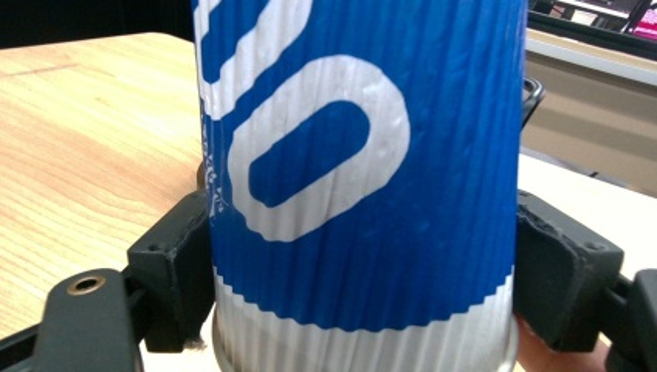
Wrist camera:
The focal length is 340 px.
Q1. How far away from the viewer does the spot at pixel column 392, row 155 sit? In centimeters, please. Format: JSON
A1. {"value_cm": 5}

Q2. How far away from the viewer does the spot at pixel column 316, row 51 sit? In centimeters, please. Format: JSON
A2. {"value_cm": 4}

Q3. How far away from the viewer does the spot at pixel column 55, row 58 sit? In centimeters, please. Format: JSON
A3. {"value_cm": 40}

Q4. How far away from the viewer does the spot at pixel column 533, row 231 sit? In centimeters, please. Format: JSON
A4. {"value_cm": 7}

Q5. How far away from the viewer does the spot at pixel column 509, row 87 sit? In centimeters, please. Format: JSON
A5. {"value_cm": 5}

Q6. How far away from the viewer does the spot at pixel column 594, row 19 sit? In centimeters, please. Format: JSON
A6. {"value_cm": 141}

